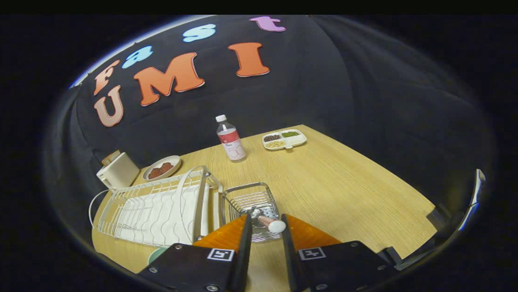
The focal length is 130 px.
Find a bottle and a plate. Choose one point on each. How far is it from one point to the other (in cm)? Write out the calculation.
Bottle: at (226, 129), depth: about 39.4 cm
Plate: at (293, 141), depth: about 47.0 cm
Gap in the image plane: about 23.1 cm
Depth gap = 47.0 - 39.4 = 7.6 cm
Distance = sqrt(gap in the image plane^2 + depth gap^2) = sqrt(23.1^2 + 7.6^2) = 24.3 cm
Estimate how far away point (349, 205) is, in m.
0.206
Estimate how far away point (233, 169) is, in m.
0.408
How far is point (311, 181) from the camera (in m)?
0.296
